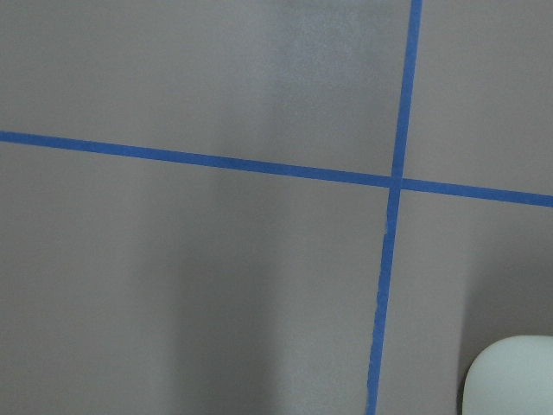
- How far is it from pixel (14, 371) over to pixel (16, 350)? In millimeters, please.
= 19
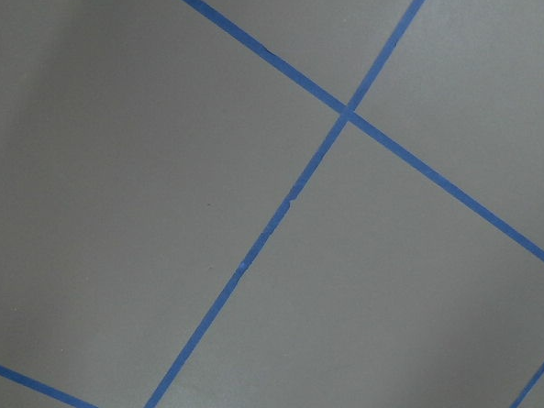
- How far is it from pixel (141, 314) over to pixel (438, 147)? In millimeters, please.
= 346
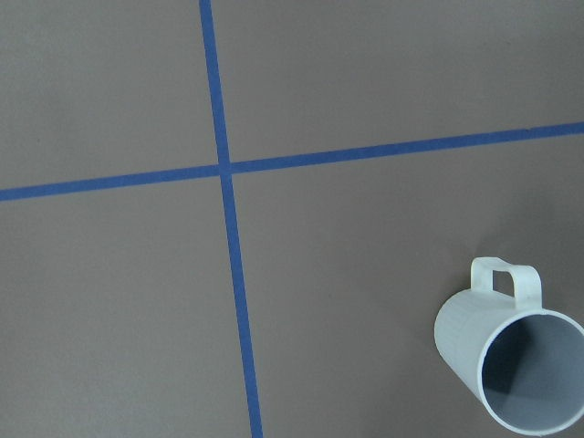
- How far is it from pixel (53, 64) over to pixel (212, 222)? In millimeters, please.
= 192
